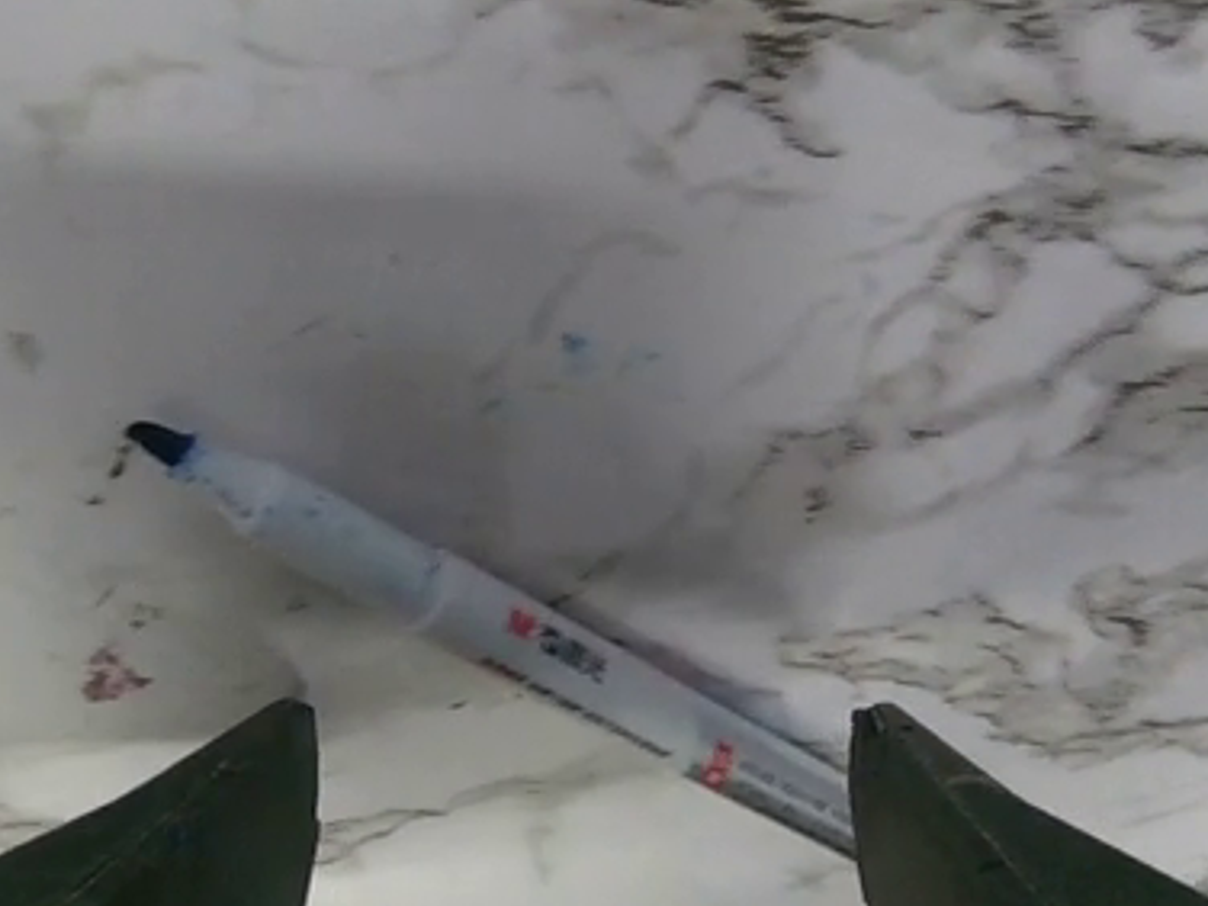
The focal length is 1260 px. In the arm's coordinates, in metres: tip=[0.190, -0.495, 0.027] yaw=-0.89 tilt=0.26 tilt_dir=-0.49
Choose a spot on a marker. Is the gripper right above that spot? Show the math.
Marker: pixel (342, 547)
Spot straight below the gripper: (579, 704)
Offset right in the image ≈ -0.023 m
Offset up in the image ≈ 0.026 m
Image right, in the arm's axes = (cos(yaw), sin(yaw)) = (cos(-0.89), sin(-0.89)) = (0.629, -0.777)
Image up, in the arm's axes = (-sin(yaw), cos(yaw)) = (0.777, 0.629)
Move = offset right × image right + offset up × image up = -0.023 × (0.629, -0.777) + 0.026 × (0.777, 0.629) = (0.006, 0.034) m
New position = tip + move = (0.190, -0.495) + (0.006, 0.034) = (0.196, -0.461) m
Length of the move = √(0.006² + 0.034²) = 0.035 m
Lined up (within 0.02 m)? 0.035 ≥ 0.02, so no
